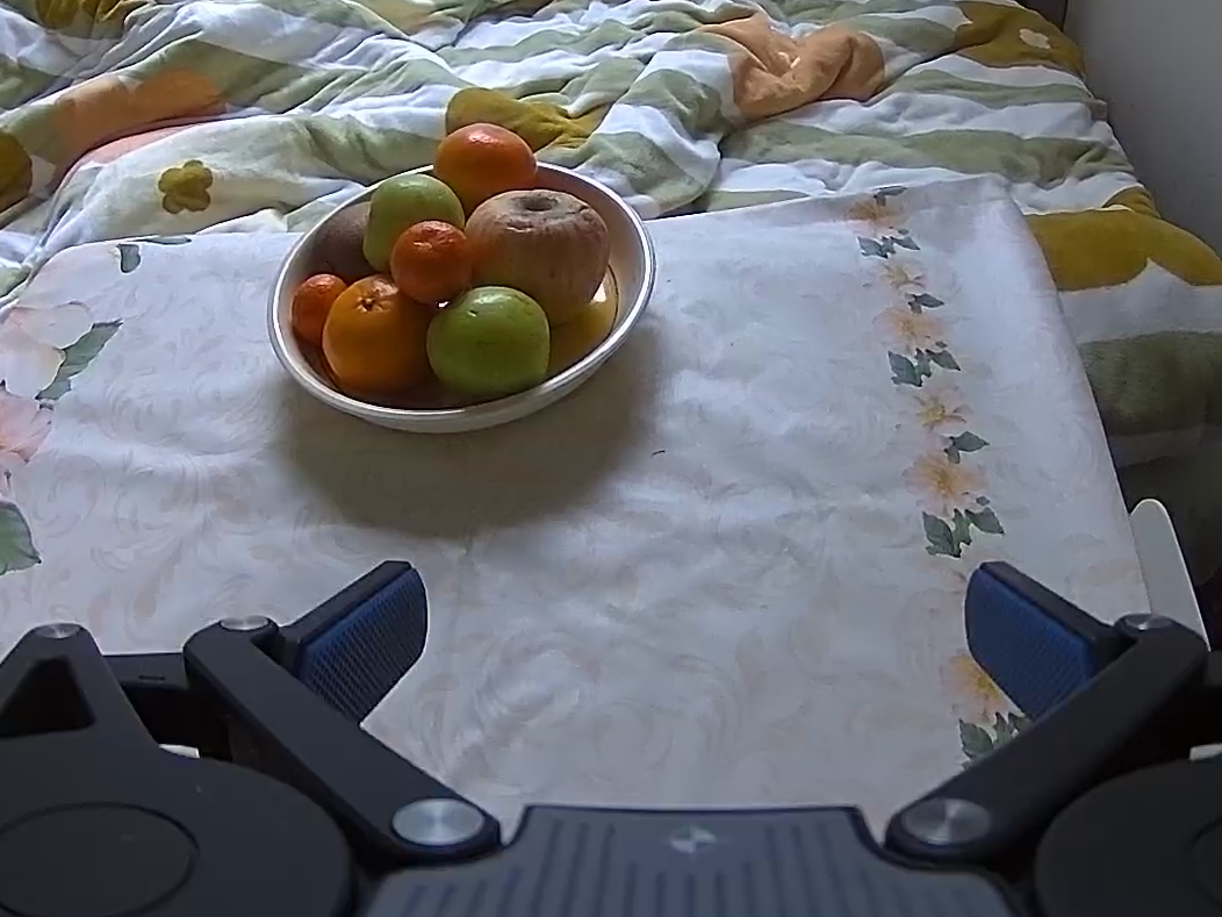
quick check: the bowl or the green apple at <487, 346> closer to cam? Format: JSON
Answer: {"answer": "green apple"}
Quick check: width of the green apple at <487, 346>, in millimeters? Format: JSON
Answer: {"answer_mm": 54}
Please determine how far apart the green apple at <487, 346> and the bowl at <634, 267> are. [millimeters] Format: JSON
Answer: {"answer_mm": 106}
